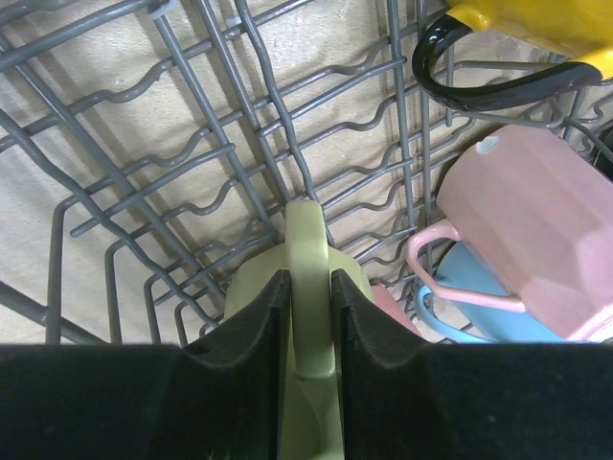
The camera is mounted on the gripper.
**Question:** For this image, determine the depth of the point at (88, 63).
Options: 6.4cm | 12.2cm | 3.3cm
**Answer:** 12.2cm

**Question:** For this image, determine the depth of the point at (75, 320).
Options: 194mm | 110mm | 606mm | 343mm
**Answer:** 194mm

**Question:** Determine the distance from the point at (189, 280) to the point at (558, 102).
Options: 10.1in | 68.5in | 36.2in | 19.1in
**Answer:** 10.1in

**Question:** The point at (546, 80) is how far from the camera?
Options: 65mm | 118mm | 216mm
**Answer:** 118mm

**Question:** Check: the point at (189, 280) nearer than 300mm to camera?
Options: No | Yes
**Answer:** Yes

